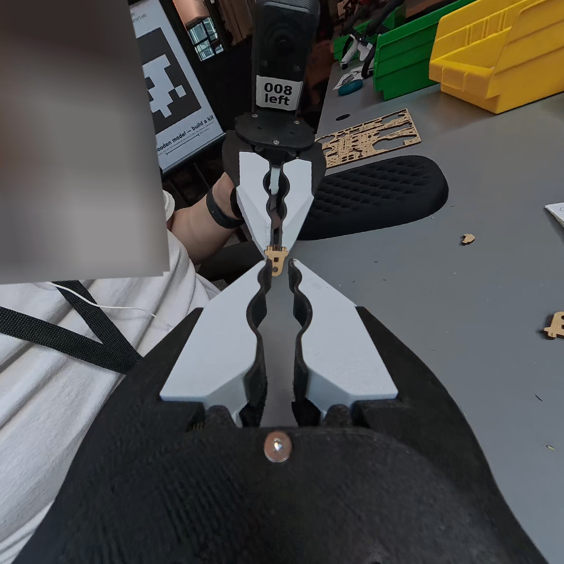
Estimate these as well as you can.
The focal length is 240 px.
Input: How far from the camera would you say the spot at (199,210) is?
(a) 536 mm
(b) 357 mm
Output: b
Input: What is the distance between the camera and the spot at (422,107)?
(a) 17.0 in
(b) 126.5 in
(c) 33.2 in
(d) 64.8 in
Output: a
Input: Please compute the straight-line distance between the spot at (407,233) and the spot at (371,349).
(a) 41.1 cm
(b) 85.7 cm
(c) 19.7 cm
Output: c
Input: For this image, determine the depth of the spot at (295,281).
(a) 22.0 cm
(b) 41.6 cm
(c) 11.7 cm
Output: c
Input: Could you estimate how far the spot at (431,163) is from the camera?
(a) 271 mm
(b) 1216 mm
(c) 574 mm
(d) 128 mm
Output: a
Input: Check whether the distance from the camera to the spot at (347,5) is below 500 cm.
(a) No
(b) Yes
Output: b
